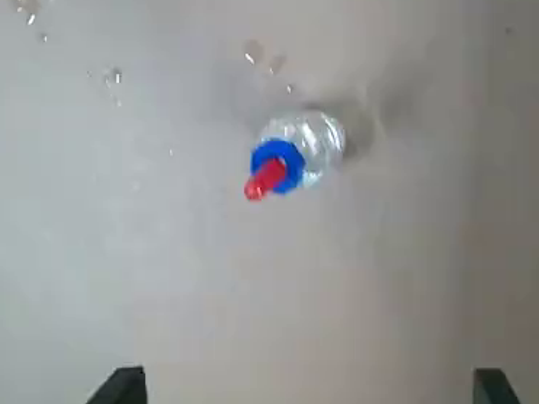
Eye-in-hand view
* **end effector approach offset of the dropper bottle at (291, 157) (centimetres):** 21.2
* **TCP centering move for the dropper bottle at (291, 157) (centimetres; count right and up as positive):** -2.7, 4.4
